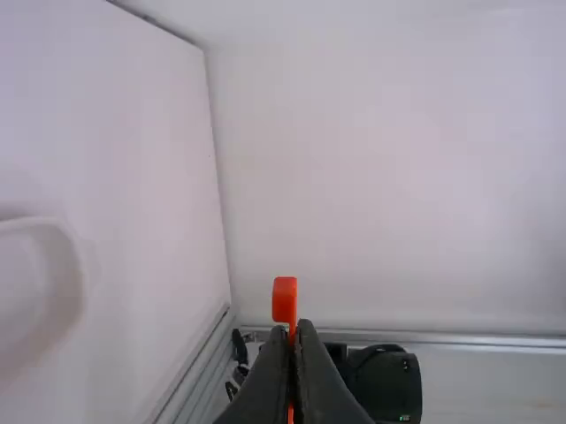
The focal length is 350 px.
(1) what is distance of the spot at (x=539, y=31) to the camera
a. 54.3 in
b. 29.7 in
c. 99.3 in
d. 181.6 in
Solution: b. 29.7 in
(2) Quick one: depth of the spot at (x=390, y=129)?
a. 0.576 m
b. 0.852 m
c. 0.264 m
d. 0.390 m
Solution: b. 0.852 m
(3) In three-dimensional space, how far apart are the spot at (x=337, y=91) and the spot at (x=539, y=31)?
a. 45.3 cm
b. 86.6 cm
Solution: a. 45.3 cm
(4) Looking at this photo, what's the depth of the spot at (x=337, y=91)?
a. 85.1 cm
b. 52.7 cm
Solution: a. 85.1 cm
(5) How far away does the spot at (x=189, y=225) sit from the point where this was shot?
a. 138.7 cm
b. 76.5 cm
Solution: b. 76.5 cm
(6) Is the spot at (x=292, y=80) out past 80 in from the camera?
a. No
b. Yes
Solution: a. No
